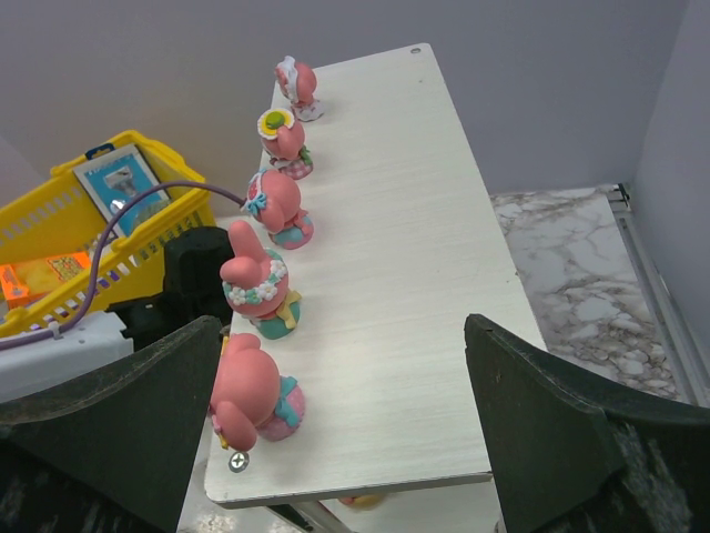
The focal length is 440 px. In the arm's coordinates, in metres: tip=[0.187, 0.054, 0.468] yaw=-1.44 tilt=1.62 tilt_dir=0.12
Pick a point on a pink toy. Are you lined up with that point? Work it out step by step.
Pink toy: pixel (255, 400)
Going straight down, the gripper lands at: (393, 446)
Gap right in the picture: about -0.059 m
Gap up in the picture: about 0.011 m
Picture right, in the arm's axes = (cos(yaw), sin(yaw)) = (cos(-1.44), sin(-1.44)) = (0.130, -0.991)
Picture up, in the arm's axes = (-sin(yaw), cos(yaw)) = (0.991, 0.130)
Move = gap right * picture right + gap up * picture up = -0.059 * (0.130, -0.991) + 0.011 * (0.991, 0.130) = (0.003, 0.060) m
New position = tip + move = (0.187, 0.054) + (0.003, 0.060) = (0.190, 0.114) m
Distance to move = sqrt(0.003^2 + 0.060^2) = 0.060 m
Lined up (within 0.02 m)? 0.060 >= 0.02, so no
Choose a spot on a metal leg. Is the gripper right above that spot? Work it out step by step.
Metal leg: pixel (314, 511)
Going straight down, the gripper lands at: (393, 446)
Gap right in the picture: about -0.086 m
Gap up in the picture: about 0.007 m, ignoring height (the point only appears below the landing spot because of the viewpoint)
Picture right, in the arm's axes = (cos(yaw), sin(yaw)) = (cos(-1.44), sin(-1.44)) = (0.130, -0.991)
Picture up, in the arm's axes = (-sin(yaw), cos(yaw)) = (0.991, 0.130)
Move = gap right * picture right + gap up * picture up = -0.086 * (0.130, -0.991) + 0.007 * (0.991, 0.130) = (-0.004, 0.086) m
New position = tip + move = (0.187, 0.054) + (-0.004, 0.086) = (0.183, 0.140) m
Distance to move = sqrt((-0.004)^2 + 0.086^2) = 0.086 m
Lined up (within 0.02 m)? 0.086 >= 0.02, so no
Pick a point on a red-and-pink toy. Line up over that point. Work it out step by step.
Red-and-pink toy: pixel (296, 80)
Going straight down, the gripper lands at: (393, 446)
Gap right in the picture: about -0.065 m
Gap up in the picture: about 0.342 m
Picture right, in the arm's axes = (cos(yaw), sin(yaw)) = (cos(-1.44), sin(-1.44)) = (0.130, -0.991)
Picture up, in the arm's axes = (-sin(yaw), cos(yaw)) = (0.991, 0.130)
Move = gap right * picture right + gap up * picture up = -0.065 * (0.130, -0.991) + 0.342 * (0.991, 0.130) = (0.330, 0.109) m
New position = tip + move = (0.187, 0.054) + (0.330, 0.109) = (0.517, 0.163) m
Distance to move = sqrt(0.330^2 + 0.109^2) = 0.348 m
Lined up before moving (within 0.02 m)? 0.348 >= 0.02, so no
